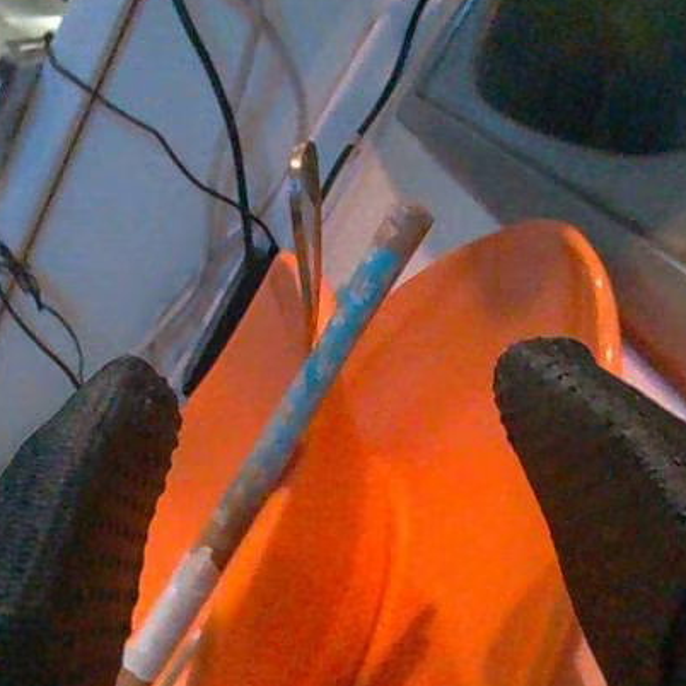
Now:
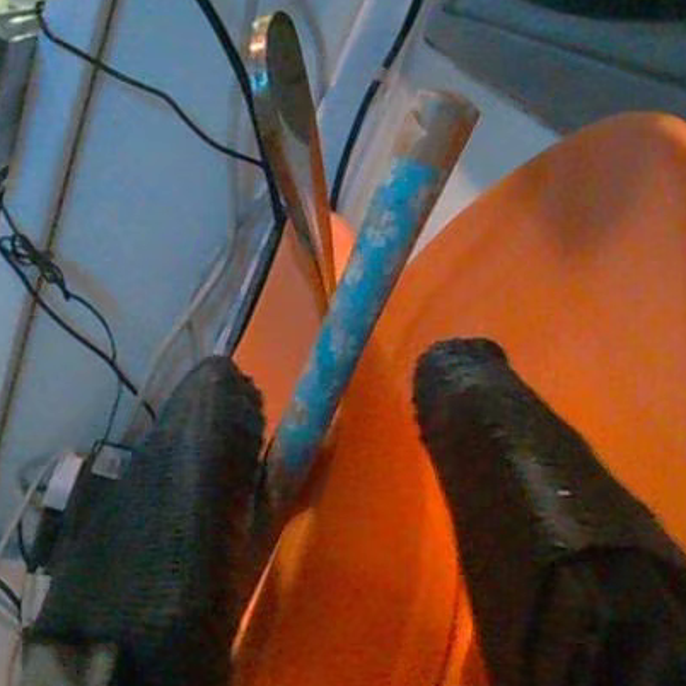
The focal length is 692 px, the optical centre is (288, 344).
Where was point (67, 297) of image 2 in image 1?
[40, 308]
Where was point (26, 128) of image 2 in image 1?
[20, 145]
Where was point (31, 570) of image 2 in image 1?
out of view
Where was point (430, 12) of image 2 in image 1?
[404, 93]
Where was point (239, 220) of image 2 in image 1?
[211, 254]
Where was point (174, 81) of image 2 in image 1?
[166, 120]
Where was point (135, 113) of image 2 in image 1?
[125, 144]
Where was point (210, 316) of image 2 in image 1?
[173, 339]
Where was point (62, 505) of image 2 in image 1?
hidden
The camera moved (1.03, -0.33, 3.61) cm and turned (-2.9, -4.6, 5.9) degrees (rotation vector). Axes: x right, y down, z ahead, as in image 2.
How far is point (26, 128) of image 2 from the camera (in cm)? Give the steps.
Same point in image 1: (20, 145)
Lens distortion: small
With the camera's turn undone = (20, 145) rotated by (2.9, 4.6, -5.9) degrees = (58, 138)
Disparity in x = 58 - 26 = 32 px
Pixels from centre = 58 - 288 = -230 px
Depth = (focal length * move right - pixels from centre * move ahead) / disparity = (692 * 1.03 - (-230) * 3.61) / 32 = (712.76 - (-830.3)) / 32 = 1543.06 / 32 = 48.2 cm
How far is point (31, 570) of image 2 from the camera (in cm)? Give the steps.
Same point in image 1: out of view, so can't triangulate
Depth by eye: about 58.8 cm
